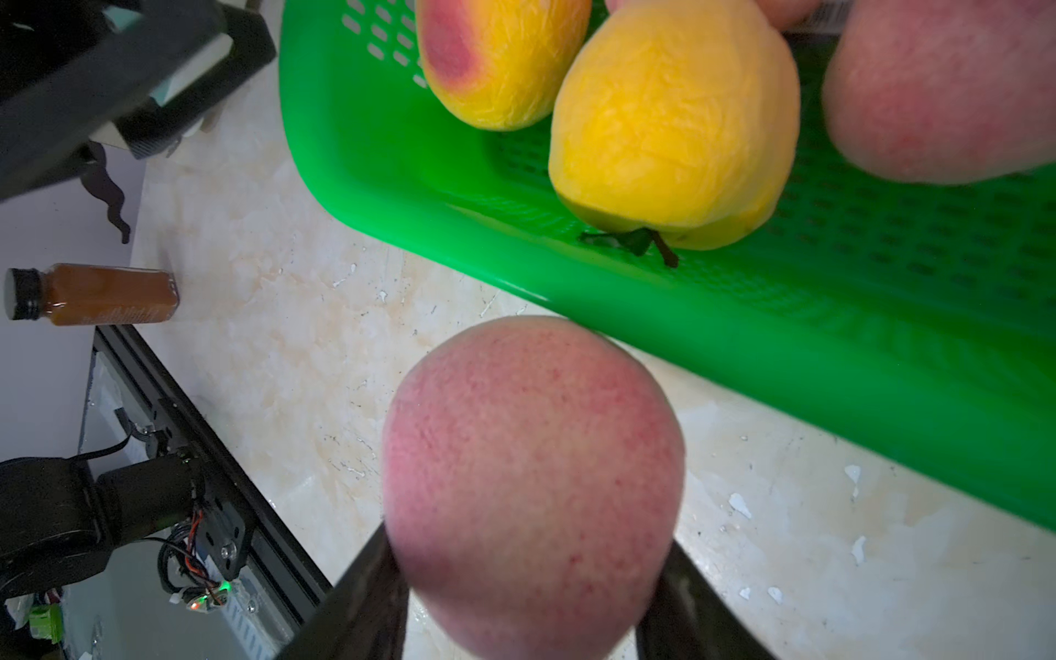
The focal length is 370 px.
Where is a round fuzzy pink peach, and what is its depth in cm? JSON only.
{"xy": [531, 456], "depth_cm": 6.8}
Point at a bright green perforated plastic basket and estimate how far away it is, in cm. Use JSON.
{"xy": [742, 320], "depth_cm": 8.5}
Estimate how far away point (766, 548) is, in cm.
15.9
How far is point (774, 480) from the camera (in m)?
0.157
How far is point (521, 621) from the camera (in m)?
0.065
